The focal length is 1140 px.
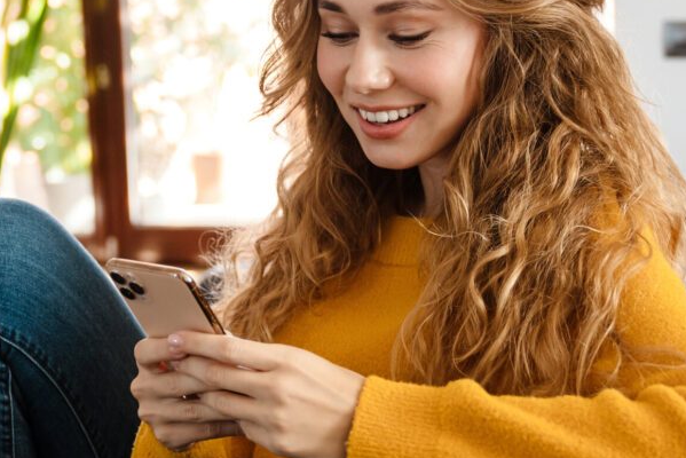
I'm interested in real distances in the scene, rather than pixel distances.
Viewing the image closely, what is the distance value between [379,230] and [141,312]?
0.40m

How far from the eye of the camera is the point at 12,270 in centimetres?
121

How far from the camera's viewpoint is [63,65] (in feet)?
14.8

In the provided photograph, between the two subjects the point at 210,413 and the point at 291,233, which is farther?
the point at 291,233

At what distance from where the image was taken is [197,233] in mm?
4518

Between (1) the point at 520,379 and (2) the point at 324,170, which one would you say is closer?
(1) the point at 520,379

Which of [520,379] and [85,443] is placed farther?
[85,443]

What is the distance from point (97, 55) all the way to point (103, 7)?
0.62 feet

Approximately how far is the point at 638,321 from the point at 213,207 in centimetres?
370

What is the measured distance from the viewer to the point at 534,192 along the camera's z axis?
3.62 feet

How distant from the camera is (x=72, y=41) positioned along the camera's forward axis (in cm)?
450

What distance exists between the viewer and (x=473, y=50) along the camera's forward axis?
1.18m

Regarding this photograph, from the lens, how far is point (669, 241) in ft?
3.79

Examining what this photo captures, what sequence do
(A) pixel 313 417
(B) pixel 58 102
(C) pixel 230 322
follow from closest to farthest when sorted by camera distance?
(A) pixel 313 417
(C) pixel 230 322
(B) pixel 58 102

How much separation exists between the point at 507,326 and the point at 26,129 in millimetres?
3856

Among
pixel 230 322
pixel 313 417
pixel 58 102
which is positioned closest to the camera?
pixel 313 417

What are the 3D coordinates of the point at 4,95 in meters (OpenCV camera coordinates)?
(-1.26, -0.50, 4.18)

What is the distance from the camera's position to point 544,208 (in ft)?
3.57

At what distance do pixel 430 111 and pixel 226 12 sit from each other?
3383 mm

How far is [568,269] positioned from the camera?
41.3 inches

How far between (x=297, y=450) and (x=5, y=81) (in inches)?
133

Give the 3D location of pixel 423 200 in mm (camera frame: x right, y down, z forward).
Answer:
(97, -34, 1378)

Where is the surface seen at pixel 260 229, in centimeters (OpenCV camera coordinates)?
(-11, 0, 146)
